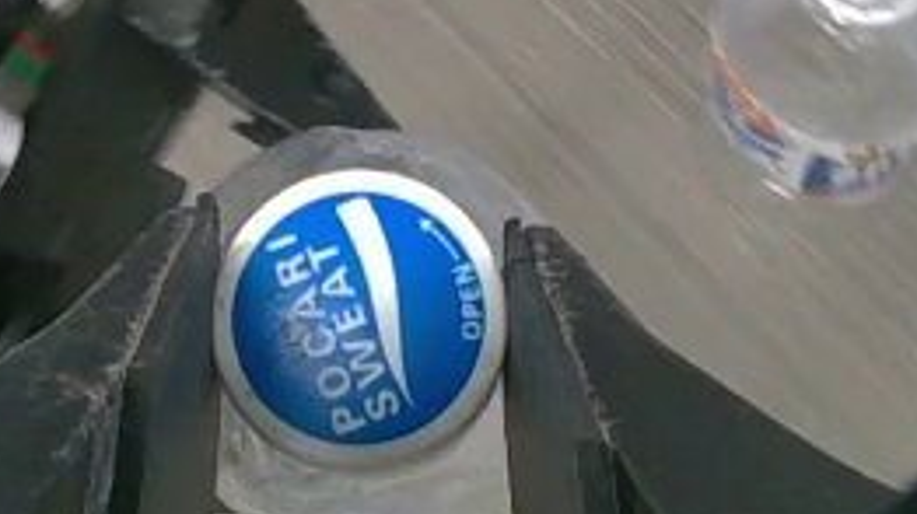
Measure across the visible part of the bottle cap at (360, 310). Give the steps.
True size ≈ 2.8 cm
Edges: (360, 173), (360, 466)
Size in the image = 466 - 173 = 293 px
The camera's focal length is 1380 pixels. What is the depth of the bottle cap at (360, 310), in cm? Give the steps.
Depth = focal length × true size / size in the image = 1380 × 2.8 / 293 = 13.2 cm
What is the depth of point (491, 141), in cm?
53.3
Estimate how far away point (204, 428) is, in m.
0.124
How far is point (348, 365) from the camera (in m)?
0.130
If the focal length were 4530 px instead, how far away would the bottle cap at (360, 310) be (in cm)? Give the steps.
Depth = focal length × true size / size in the image = 4530 × 2.8 / 293 = 43.3 cm
